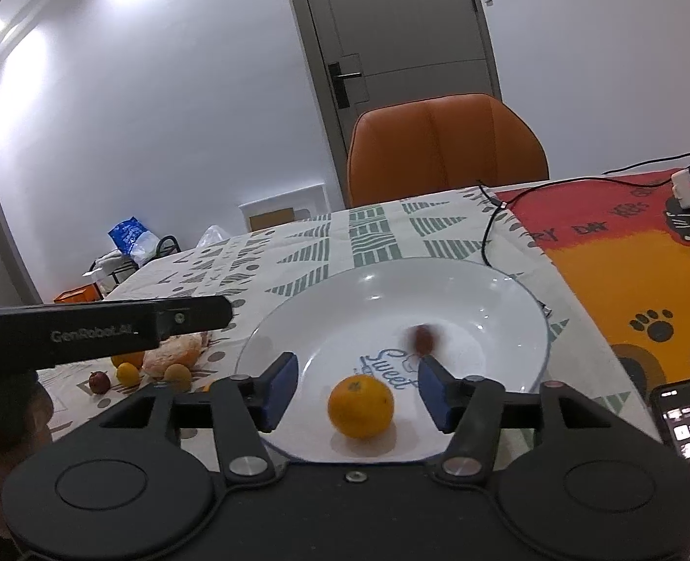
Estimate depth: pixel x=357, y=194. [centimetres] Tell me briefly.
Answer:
The distance between the lens and pixel x=357, y=194 is 75.0 cm.
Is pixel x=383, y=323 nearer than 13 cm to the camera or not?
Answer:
no
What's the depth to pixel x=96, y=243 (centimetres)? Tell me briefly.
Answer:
Along the camera's viewing axis, pixel x=96, y=243 is 197.9 cm out.
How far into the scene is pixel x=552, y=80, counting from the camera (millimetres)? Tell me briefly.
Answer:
From the viewpoint of this photo, pixel x=552, y=80 is 978 mm away.
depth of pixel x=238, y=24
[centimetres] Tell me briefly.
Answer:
Pixel x=238, y=24 has a depth from the camera of 139.8 cm.
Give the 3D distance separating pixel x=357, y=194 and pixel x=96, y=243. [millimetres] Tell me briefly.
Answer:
Straight-line distance, pixel x=357, y=194 to pixel x=96, y=243: 2067 mm.
